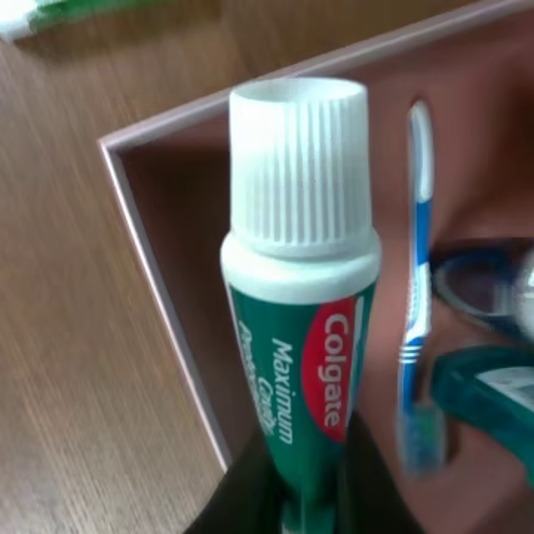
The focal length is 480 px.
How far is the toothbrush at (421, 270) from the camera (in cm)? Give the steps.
Actual size ≈ 19.6 cm
Edge pixels: (421, 101), (421, 473)
Apparent size = 473 − 101 = 372 px
Distance = focal length × actual size ÷ apparent size = 480 × 19.6 ÷ 372 = 25.3 cm
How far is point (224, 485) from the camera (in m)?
0.07
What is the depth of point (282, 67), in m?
0.24
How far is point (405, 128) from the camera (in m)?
0.25
